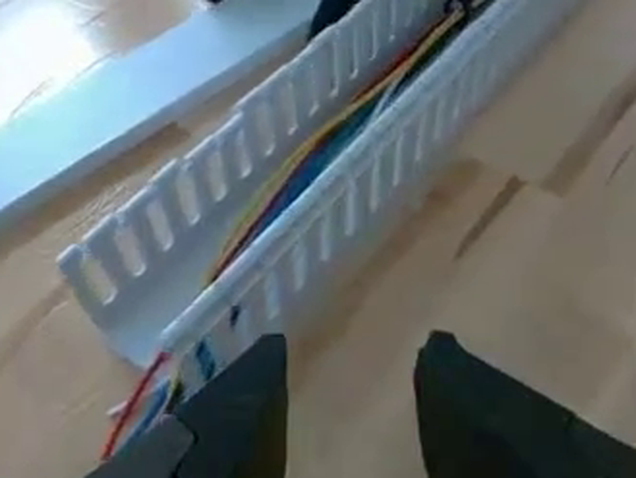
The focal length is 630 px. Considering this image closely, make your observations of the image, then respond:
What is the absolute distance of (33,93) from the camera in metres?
0.314

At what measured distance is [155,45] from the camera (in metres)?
0.321

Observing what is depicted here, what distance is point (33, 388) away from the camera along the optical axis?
0.689ft

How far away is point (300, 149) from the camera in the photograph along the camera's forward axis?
0.256 metres

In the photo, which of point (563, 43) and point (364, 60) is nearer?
point (364, 60)

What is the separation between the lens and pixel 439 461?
9.1 centimetres

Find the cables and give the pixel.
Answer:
(314,165)

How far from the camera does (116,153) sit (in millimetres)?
279

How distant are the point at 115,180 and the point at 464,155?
0.149 meters

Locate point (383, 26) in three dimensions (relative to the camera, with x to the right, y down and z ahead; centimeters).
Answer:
(2.8, -9.0, 27.0)

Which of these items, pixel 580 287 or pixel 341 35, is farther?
pixel 341 35

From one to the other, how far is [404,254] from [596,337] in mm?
69

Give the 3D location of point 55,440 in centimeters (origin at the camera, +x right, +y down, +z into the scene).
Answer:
(-8.5, 6.5, 19.7)

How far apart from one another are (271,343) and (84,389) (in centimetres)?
13.3

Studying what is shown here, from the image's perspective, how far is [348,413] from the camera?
7.72 inches

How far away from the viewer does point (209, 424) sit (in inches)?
2.76

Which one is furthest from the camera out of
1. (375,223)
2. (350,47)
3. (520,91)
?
(520,91)

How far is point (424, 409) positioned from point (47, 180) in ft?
0.730
